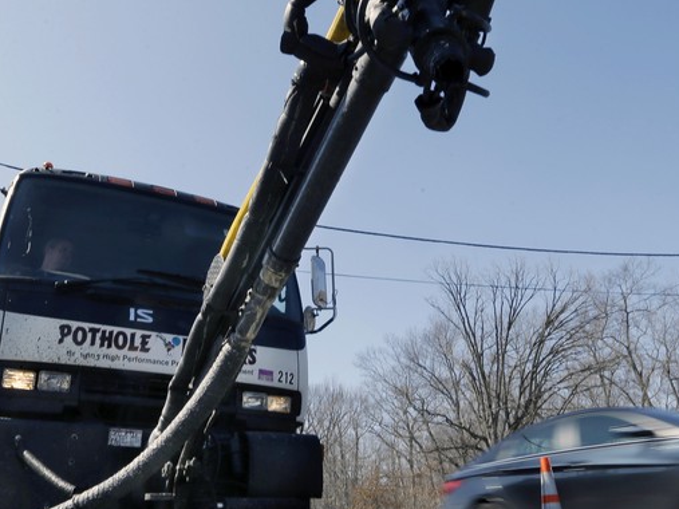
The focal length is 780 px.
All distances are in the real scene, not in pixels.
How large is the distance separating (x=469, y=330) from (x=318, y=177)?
120 feet

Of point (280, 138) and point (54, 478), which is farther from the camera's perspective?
point (54, 478)

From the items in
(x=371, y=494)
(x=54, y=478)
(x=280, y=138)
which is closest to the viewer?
(x=280, y=138)

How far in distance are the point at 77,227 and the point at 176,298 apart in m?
0.82

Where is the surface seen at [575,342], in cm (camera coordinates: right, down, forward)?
(1108, 412, 3632)

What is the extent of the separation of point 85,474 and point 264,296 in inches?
70.1

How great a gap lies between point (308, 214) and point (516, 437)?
5.60m

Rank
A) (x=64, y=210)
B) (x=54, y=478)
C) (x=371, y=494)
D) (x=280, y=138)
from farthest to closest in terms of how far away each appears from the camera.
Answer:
1. (x=371, y=494)
2. (x=64, y=210)
3. (x=54, y=478)
4. (x=280, y=138)

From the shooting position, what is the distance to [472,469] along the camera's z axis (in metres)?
8.39

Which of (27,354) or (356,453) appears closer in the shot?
(27,354)

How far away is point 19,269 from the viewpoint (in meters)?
5.01

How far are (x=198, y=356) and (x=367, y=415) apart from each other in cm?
4265

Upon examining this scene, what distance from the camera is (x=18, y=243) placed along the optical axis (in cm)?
514

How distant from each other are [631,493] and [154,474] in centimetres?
428

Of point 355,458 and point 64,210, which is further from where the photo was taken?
point 355,458

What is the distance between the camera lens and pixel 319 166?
124 inches

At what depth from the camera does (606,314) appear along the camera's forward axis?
36.1 metres

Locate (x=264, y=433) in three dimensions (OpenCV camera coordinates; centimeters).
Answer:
(-48, 115, 505)

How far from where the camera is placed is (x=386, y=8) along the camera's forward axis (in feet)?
8.95

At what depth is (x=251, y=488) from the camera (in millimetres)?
4835

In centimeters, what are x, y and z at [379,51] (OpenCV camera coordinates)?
(14, -72, 277)

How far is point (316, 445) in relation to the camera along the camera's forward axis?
17.3 feet

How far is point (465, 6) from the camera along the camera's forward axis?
290cm
